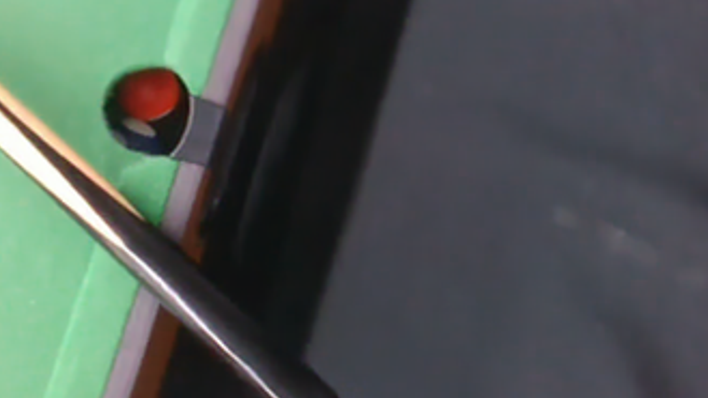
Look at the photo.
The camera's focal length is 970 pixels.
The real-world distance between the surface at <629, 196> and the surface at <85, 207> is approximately 0.234 m.
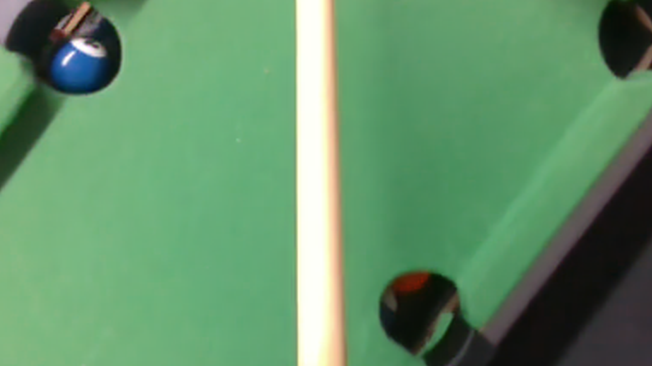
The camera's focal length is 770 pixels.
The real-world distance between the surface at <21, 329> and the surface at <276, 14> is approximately 0.162 m.
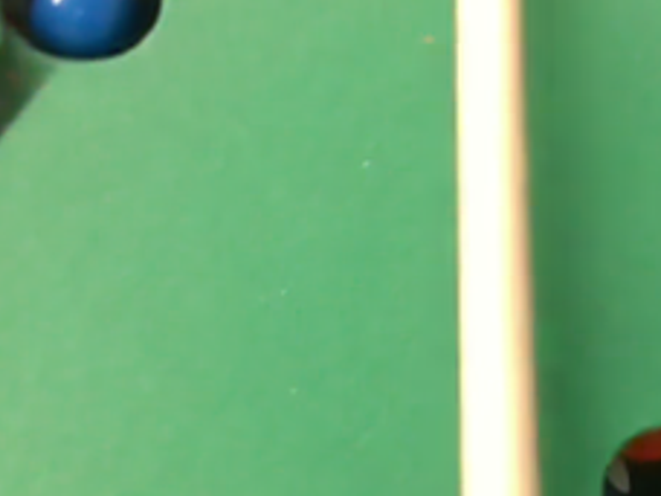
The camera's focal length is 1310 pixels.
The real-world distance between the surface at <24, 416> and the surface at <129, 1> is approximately 0.093 m.
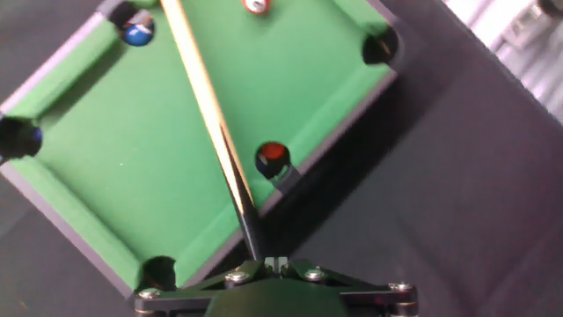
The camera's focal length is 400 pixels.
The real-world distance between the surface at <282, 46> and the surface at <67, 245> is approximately 0.293 m.
